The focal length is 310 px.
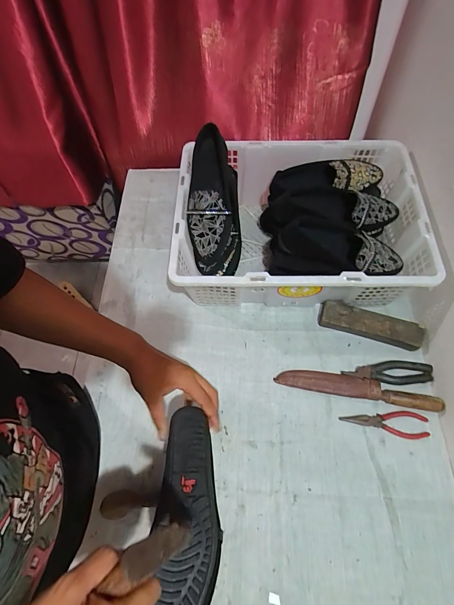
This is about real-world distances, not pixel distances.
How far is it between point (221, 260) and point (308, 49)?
1.846 ft

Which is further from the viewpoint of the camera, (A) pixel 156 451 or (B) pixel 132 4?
(B) pixel 132 4

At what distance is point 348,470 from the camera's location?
549mm

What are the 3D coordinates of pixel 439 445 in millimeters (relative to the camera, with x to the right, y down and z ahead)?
(386, 259, 566)

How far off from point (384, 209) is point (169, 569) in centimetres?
68.7

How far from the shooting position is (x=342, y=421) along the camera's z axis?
0.586 m

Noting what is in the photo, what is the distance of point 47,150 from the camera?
0.900 m

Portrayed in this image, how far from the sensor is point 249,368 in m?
0.640

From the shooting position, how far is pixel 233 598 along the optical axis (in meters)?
0.486

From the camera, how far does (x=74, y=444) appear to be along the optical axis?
0.480m

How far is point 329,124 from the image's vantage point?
85.0 centimetres

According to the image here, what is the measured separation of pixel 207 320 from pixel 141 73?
2.250 ft

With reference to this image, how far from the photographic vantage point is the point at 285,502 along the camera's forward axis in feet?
1.760

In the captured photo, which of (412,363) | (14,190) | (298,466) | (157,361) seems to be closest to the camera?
(157,361)

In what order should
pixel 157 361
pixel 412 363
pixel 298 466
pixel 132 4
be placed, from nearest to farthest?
1. pixel 157 361
2. pixel 298 466
3. pixel 412 363
4. pixel 132 4

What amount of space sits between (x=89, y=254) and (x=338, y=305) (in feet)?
3.986

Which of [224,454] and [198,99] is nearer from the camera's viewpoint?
[224,454]

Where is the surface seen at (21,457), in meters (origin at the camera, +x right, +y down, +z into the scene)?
(-0.191, 0.144, 0.289)

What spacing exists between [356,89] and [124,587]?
3.493 ft

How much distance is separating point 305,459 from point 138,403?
33.1cm

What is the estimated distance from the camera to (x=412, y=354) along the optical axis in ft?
2.103

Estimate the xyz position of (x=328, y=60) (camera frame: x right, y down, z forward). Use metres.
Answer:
(0.244, -0.580, 0.745)

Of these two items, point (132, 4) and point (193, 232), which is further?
point (132, 4)
